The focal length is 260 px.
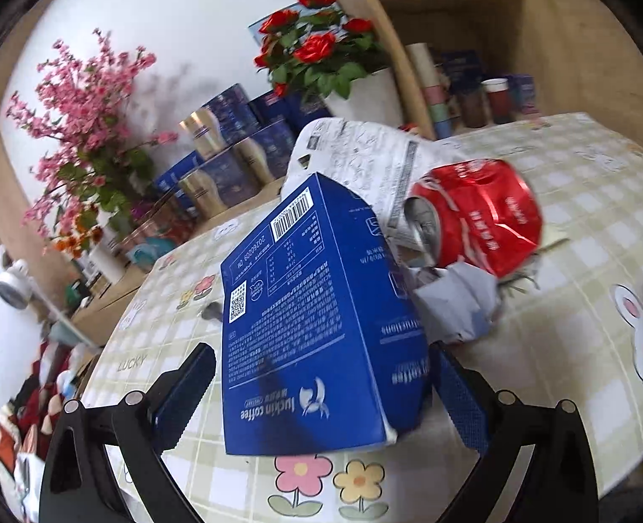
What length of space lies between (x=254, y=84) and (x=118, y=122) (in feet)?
1.84

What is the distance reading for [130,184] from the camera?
80.0cm

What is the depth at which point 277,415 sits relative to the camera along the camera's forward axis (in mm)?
101

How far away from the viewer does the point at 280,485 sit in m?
0.12

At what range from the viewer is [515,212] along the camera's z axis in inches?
5.58

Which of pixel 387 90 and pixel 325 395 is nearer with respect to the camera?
pixel 325 395

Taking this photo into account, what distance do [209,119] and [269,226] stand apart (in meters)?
0.66

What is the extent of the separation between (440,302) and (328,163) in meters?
0.17

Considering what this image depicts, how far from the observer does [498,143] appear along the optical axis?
0.33 meters

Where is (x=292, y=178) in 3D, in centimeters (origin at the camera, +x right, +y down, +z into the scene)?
(-2.7, -7.7, 23.0)

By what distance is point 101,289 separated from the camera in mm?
926

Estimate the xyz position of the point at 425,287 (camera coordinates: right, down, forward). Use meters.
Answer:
(0.047, 0.011, 0.109)

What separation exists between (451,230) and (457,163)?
8.3 cm

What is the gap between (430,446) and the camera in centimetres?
10.8

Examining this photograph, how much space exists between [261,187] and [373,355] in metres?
0.76

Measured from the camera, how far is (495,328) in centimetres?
14.3

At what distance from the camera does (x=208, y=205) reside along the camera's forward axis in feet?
2.52

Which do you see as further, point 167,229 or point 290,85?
point 167,229

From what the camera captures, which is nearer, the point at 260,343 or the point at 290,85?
the point at 260,343

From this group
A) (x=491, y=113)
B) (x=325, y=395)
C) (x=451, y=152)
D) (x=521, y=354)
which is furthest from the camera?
(x=491, y=113)

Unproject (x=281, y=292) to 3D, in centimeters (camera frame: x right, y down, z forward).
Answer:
(-2.1, 1.6, 13.5)

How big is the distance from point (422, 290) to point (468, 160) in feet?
0.51

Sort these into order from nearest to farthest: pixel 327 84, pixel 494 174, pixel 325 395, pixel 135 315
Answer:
pixel 325 395
pixel 494 174
pixel 327 84
pixel 135 315
